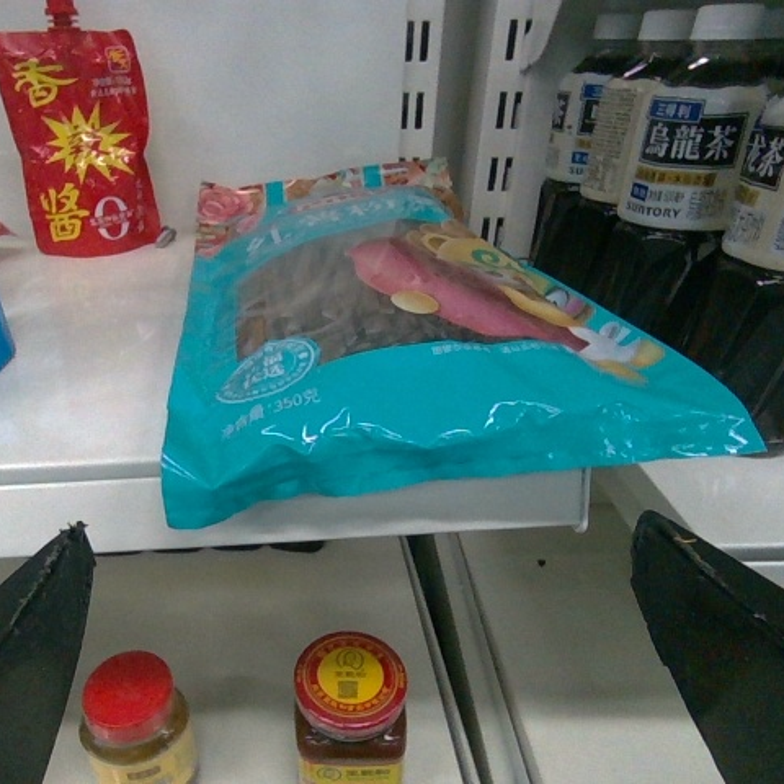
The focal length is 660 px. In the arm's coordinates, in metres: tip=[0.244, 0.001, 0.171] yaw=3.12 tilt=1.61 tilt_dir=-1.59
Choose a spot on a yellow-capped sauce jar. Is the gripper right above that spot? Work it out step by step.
Yellow-capped sauce jar: at (350, 711)
Going straight down, the gripper lands: below the picture
Error right in the picture ≈ 0.019 m
Error up in the picture ≈ 0.175 m
Picture right, in the arm's axes = (cos(yaw), sin(yaw)) = (cos(3.12), sin(3.12)) = (-1.000, 0.022)
Picture up, in the arm's axes = (-sin(yaw), cos(yaw)) = (-0.022, -1.000)
Move = error right × picture right + error up × picture up = 0.019 × (-1.000, 0.022) + 0.175 × (-0.022, -1.000) = (-0.023, -0.175) m
Goal = tip + move = (0.244, 0.001) + (-0.023, -0.175) = (0.221, -0.174) m
Distance to move = √((-0.023)² + (-0.175)²) = 0.177 m
Lined up (within 0.02 m)? 0.177 ≥ 0.02, so no
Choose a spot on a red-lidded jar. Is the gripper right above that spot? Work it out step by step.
Red-lidded jar: at (139, 719)
Going straight down, the gripper lands: below the picture
Error right in the picture ≈ -0.104 m
Error up in the picture ≈ 0.170 m
Picture right, in the arm's axes = (cos(yaw), sin(yaw)) = (cos(3.12), sin(3.12)) = (-1.000, 0.022)
Picture up, in the arm's axes = (-sin(yaw), cos(yaw)) = (-0.022, -1.000)
Move = error right × picture right + error up × picture up = -0.104 × (-1.000, 0.022) + 0.170 × (-0.022, -1.000) = (0.100, -0.172) m
Goal = tip + move = (0.244, 0.001) + (0.100, -0.172) = (0.344, -0.171) m
Distance to move = √(0.100² + (-0.172)²) = 0.199 m
Lined up (within 0.02 m)? 0.199 ≥ 0.02, so no
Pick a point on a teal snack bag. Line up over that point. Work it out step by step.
Teal snack bag: at (415, 376)
Going straight down, the gripper lands: below the picture
Error right in the picture ≈ 0.033 m
Error up in the picture ≈ 0.132 m
Picture right, in the arm's axes = (cos(yaw), sin(yaw)) = (cos(3.12), sin(3.12)) = (-1.000, 0.022)
Picture up, in the arm's axes = (-sin(yaw), cos(yaw)) = (-0.022, -1.000)
Move = error right × picture right + error up × picture up = 0.033 × (-1.000, 0.022) + 0.132 × (-0.022, -1.000) = (-0.036, -0.131) m
Goal = tip + move = (0.244, 0.001) + (-0.036, -0.131) = (0.208, -0.130) m
Distance to move = √((-0.036)² + (-0.131)²) = 0.136 m
Already lined up (within 0.02 m)? 0.136 ≥ 0.02, so no
